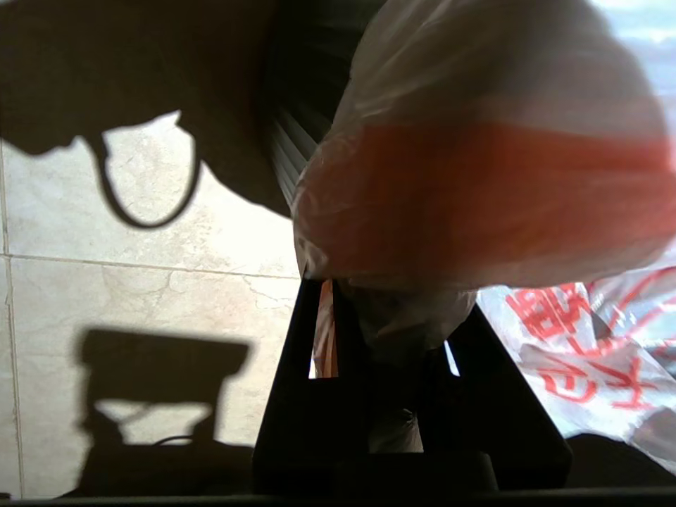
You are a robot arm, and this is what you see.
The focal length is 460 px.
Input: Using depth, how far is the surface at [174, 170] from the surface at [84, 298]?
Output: 5.6 inches.
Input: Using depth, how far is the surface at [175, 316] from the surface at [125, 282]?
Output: 2.2 inches.
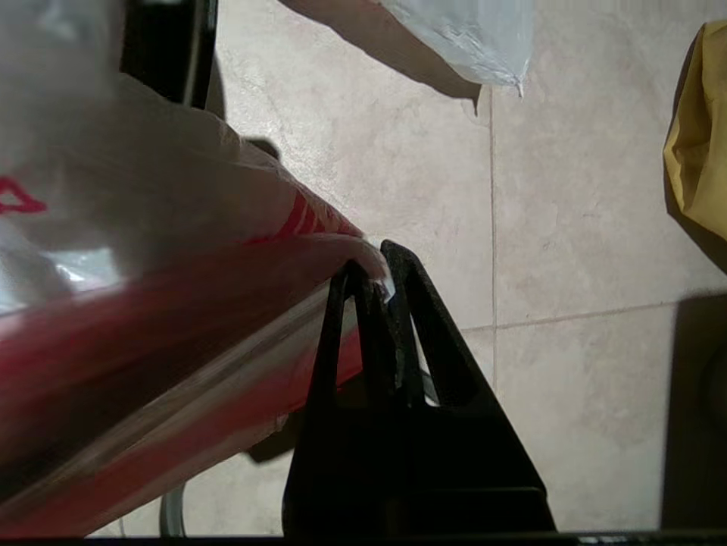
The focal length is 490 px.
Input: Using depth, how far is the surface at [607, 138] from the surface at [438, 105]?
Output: 5.8 inches.
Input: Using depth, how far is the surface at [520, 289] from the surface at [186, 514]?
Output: 12.4 inches.
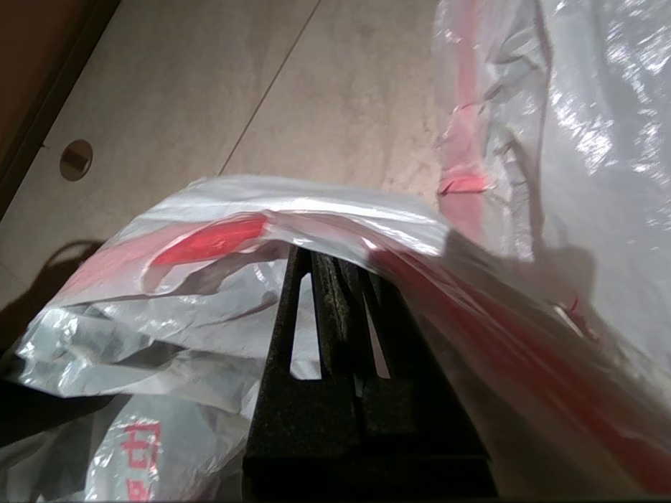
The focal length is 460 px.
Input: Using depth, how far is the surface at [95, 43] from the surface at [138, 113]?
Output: 6.3 inches.
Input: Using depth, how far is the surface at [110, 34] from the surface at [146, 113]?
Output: 6.2 inches.
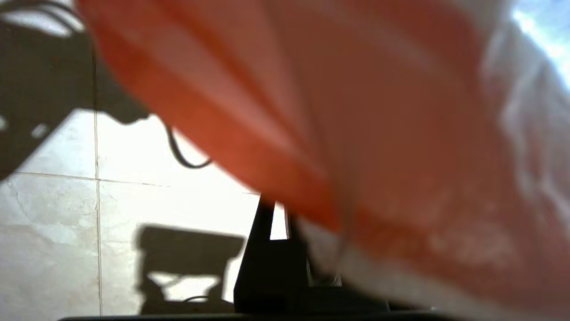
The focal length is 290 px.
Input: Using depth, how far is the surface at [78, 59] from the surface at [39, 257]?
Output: 11.5 inches.
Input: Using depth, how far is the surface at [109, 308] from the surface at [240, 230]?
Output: 10.5 inches.
